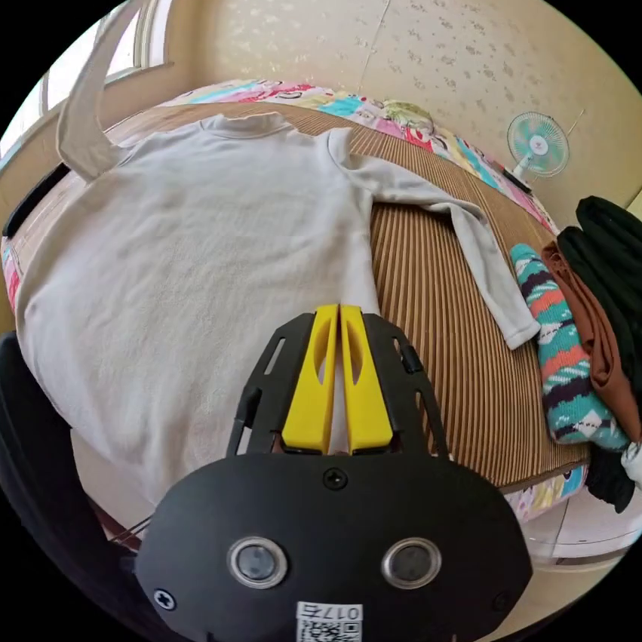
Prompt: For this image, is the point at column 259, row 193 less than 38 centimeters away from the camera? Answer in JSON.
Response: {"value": true}

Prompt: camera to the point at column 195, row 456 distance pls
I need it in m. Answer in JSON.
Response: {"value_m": 0.098}

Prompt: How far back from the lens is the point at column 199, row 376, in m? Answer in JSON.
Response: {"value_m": 0.119}

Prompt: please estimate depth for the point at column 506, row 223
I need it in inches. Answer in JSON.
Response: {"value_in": 13.1}

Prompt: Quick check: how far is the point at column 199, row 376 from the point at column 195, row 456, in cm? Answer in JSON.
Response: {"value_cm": 4.9}

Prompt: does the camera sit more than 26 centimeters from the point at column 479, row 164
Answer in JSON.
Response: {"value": true}

